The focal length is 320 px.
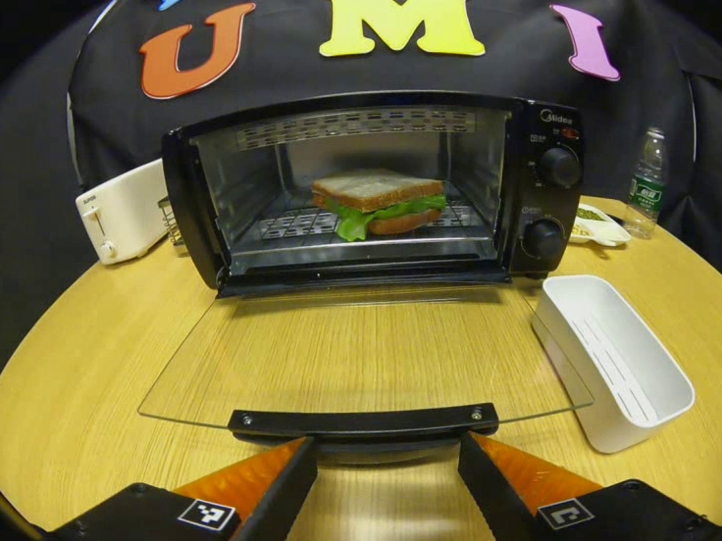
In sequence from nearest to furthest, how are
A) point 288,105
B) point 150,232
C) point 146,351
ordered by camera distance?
point 288,105, point 146,351, point 150,232

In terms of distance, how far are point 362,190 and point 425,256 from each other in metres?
0.09

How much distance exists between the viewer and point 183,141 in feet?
0.65

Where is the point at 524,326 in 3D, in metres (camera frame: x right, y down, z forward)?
(0.131, 0.049, 0.222)

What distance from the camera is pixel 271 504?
0.07m

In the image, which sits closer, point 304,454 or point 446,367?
point 304,454

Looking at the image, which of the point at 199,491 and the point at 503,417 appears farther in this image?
the point at 503,417

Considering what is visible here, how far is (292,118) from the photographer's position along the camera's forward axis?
7.96 inches

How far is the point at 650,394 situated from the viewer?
0.397ft

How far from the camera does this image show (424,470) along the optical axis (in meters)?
0.13

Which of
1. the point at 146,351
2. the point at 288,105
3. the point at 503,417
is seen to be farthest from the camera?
the point at 146,351

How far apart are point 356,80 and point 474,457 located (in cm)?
69.3

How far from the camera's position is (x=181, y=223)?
0.24 m

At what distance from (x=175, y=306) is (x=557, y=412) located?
1.201 feet

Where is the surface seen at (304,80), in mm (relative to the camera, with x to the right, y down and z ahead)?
(-127, -453, 532)

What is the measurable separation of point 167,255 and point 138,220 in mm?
93

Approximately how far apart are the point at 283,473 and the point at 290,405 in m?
0.09

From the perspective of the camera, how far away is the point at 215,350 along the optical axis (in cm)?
23.5

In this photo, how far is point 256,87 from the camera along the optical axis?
0.53 metres

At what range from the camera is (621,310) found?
0.17 metres

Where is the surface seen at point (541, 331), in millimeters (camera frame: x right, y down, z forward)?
(134, 49, 202)

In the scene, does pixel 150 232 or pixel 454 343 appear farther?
pixel 150 232

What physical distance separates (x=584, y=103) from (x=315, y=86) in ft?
2.04
